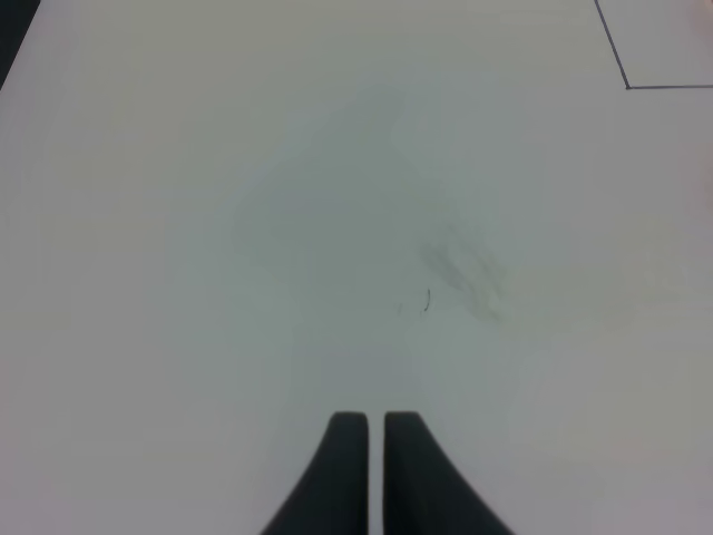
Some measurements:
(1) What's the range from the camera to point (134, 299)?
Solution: 384 mm
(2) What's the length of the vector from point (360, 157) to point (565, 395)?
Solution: 195 mm
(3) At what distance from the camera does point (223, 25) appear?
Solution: 521 mm
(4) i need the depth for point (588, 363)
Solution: 354 mm
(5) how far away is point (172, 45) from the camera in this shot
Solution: 509 mm
